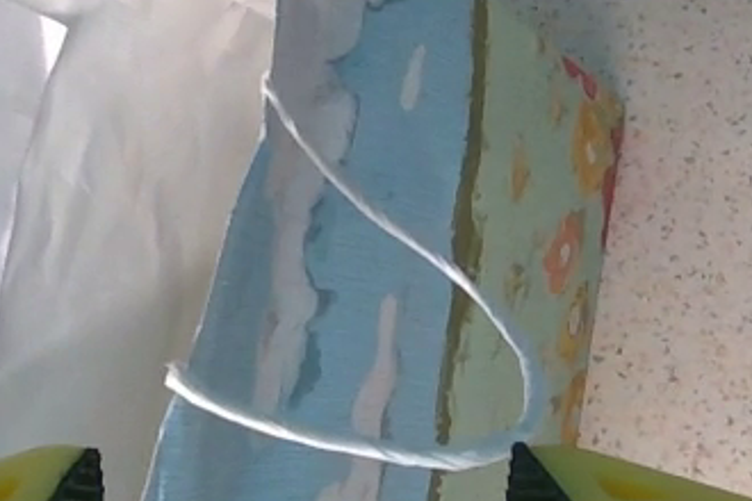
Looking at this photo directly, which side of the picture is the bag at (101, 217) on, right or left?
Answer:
left
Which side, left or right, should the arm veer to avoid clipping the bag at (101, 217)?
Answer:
right
